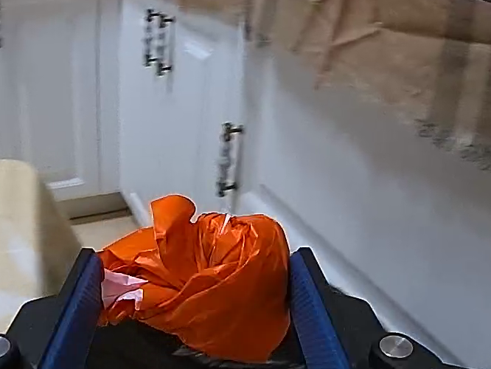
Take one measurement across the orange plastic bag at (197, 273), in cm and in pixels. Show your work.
Real size ≈ 3.4 cm
Endpoints: (182, 340), (212, 213)
Apparent size = sqrt((212 - 182)^2 + (340 - 213)^2) = 130 px
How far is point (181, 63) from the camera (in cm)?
81.1
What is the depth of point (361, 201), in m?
0.45
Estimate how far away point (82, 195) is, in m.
1.32
